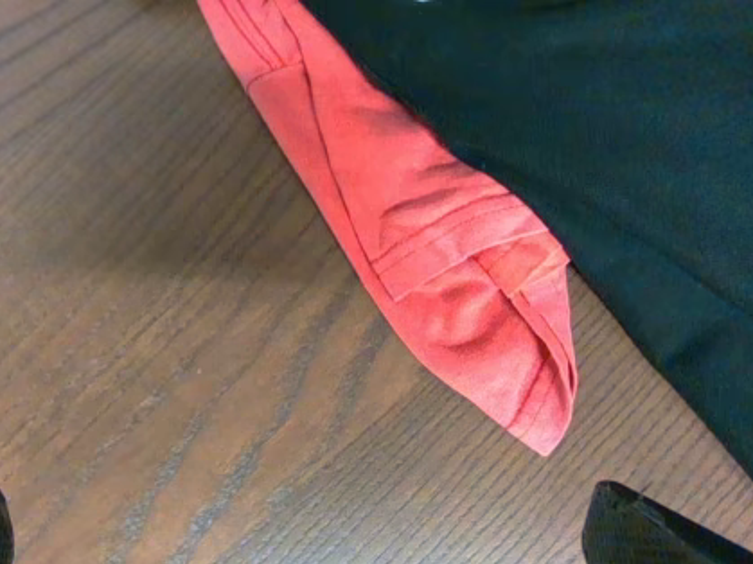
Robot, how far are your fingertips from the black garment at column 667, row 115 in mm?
~228 millimetres
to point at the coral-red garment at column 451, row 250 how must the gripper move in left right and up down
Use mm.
57 millimetres right, 6 millimetres up
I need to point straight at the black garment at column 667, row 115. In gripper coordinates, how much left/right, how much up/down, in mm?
146 millimetres right, 50 millimetres up
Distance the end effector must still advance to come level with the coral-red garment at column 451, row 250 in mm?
~133 millimetres
